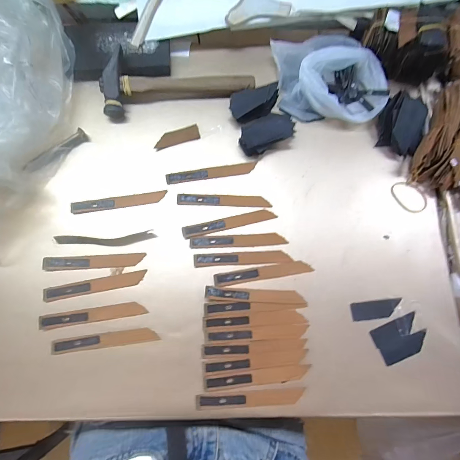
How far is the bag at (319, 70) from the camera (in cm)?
43.9
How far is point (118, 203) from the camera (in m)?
0.403
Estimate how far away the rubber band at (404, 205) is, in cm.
41.8
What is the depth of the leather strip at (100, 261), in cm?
38.6
